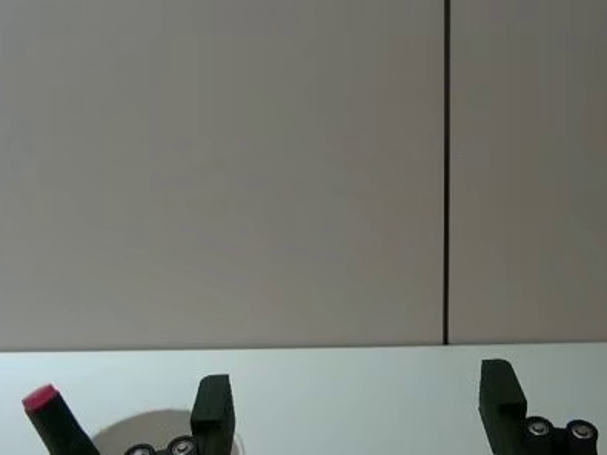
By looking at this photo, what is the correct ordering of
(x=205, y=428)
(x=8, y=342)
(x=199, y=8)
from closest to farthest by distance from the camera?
(x=205, y=428) → (x=199, y=8) → (x=8, y=342)

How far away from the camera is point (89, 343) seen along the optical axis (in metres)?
0.550

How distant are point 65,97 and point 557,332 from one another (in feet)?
1.394

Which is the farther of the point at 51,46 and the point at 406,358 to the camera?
the point at 406,358

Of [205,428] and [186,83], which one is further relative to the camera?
[186,83]

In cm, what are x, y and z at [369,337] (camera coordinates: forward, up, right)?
(51.5, -9.3, 5.7)

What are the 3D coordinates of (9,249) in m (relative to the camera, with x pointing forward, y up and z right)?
(0.511, -0.018, -0.240)

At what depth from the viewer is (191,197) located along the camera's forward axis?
469 millimetres

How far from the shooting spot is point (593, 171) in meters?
0.422

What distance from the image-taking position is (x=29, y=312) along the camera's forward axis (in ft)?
1.776

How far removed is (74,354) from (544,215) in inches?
16.28

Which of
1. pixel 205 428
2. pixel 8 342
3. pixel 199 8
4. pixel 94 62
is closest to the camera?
pixel 205 428

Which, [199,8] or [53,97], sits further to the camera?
[53,97]

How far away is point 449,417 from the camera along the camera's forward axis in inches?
17.16

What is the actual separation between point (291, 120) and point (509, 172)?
6.39 inches

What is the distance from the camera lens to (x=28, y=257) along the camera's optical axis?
0.513m

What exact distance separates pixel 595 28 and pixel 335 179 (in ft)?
0.666

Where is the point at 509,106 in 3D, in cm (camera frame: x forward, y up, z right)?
(40.7, 8.3, 14.3)

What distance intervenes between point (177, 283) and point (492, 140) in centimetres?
27.6

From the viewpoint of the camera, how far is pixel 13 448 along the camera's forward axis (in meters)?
0.459

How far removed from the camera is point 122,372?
0.518m

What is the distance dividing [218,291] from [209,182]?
3.90 inches

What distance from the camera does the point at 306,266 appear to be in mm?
488
